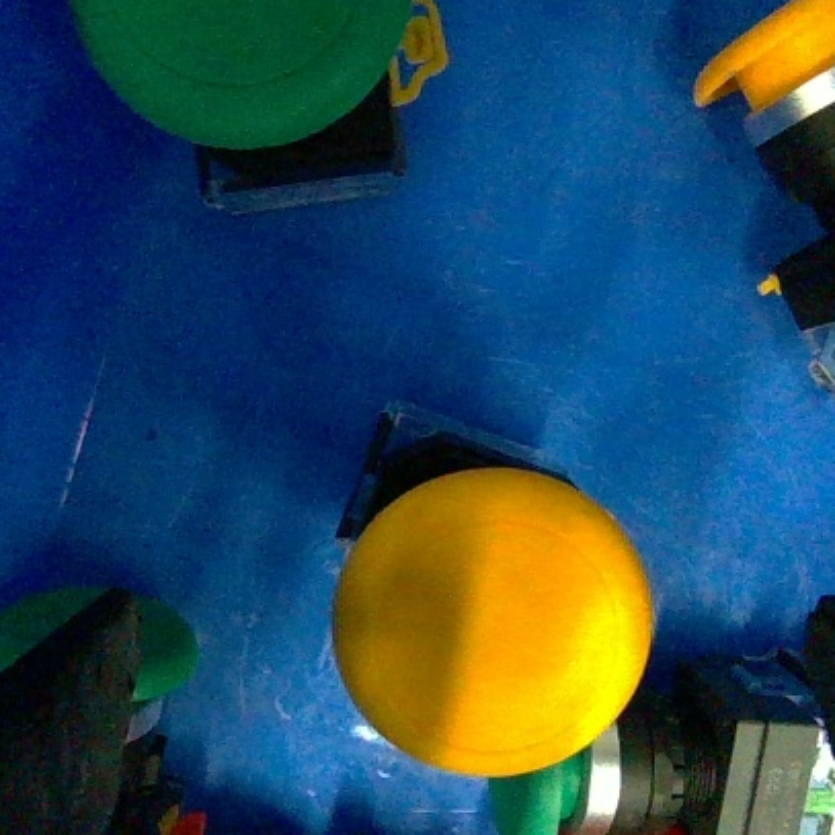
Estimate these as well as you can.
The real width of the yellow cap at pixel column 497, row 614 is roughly 37 millimetres.
